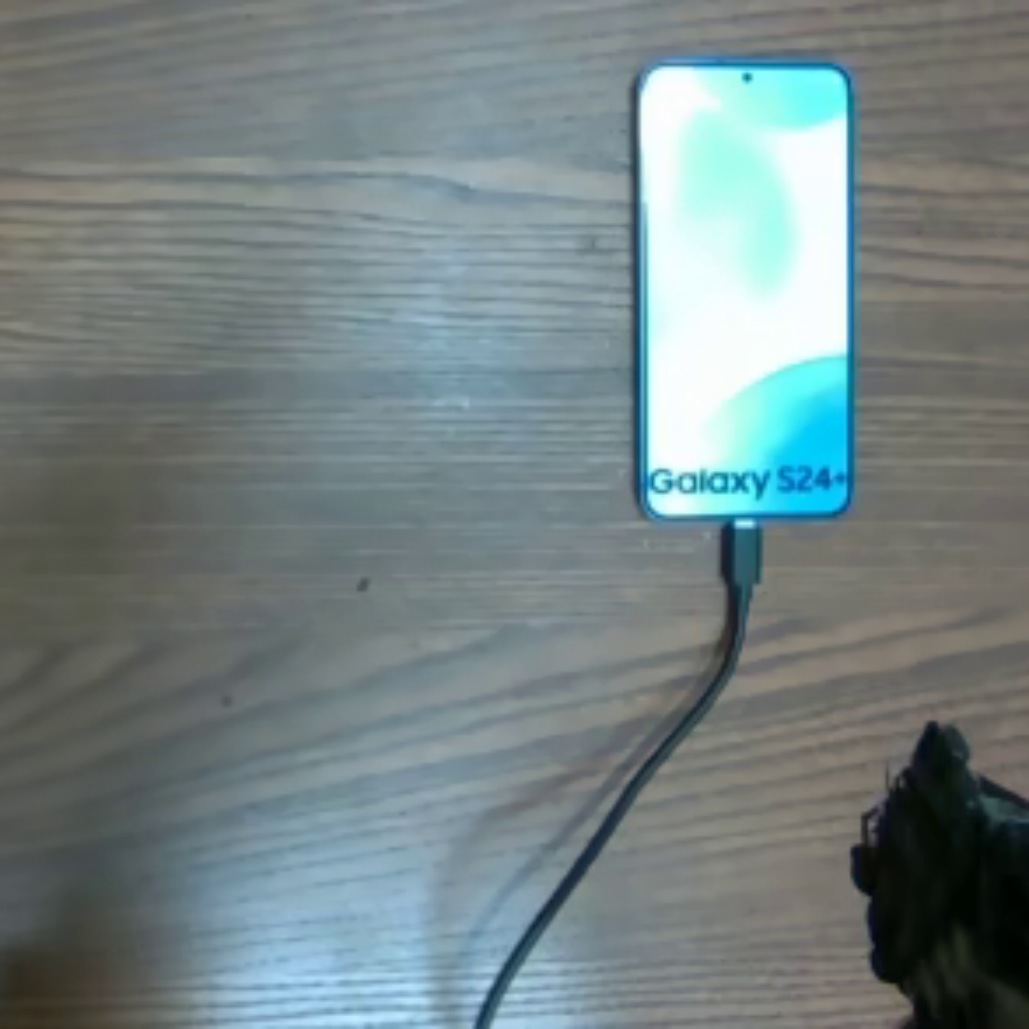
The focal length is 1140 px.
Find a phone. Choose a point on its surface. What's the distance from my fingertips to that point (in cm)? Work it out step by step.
Where the fingertips would meet: at (349, 817), depth ≈ 9.5 cm
Phone: at (743, 117), depth ≈ 39.1 cm
Ahead = object depth - fingertip depth = 39.1 - 9.5 = 29.6 cm
Right of the fingertips ≈ 13.3 cm
Down from the fingertips ≈ -13.6 cm
Distance = √(ahead² + right² + down²) = √(29.6² + 13.3² + (-13.6)²) = 35.2 cm
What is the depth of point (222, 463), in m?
0.391
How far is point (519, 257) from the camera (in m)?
0.395
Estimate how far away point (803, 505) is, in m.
0.397
